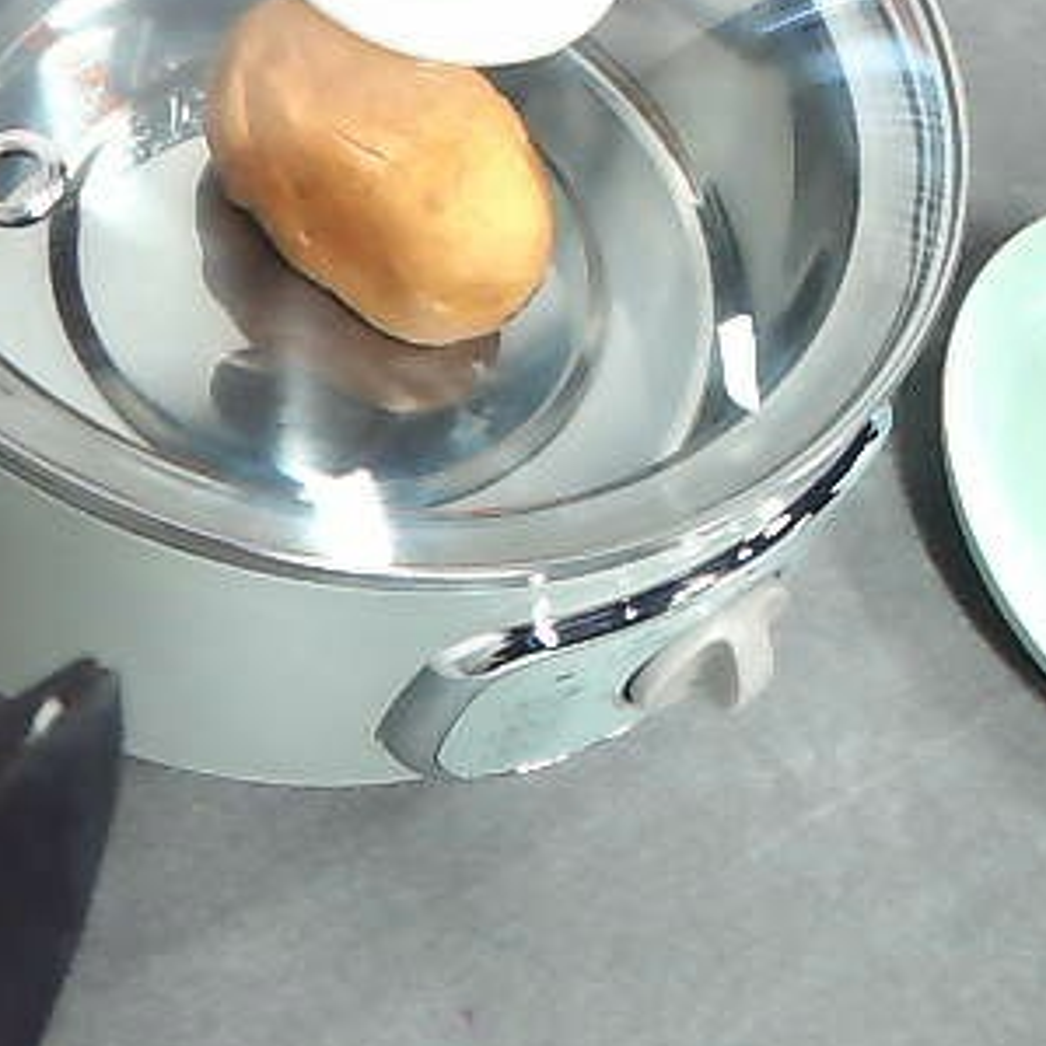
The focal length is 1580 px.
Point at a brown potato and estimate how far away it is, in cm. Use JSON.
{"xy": [383, 173], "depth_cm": 34.8}
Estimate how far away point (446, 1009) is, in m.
0.357
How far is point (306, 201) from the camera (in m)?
0.356
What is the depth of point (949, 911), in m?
0.402
